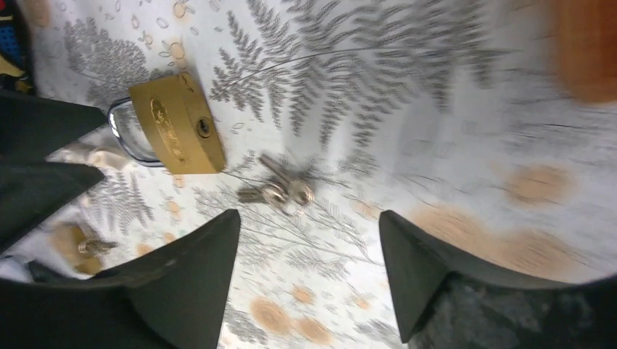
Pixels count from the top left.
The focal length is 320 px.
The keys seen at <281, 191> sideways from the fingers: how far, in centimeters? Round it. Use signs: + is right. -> -2
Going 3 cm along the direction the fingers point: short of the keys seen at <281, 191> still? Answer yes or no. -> Yes
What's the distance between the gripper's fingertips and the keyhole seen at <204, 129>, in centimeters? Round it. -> 10
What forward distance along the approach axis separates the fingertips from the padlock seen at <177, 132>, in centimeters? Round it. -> 7
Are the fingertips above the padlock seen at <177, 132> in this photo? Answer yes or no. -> No
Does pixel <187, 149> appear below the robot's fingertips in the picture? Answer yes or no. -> No
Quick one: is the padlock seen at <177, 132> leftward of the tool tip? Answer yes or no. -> Yes
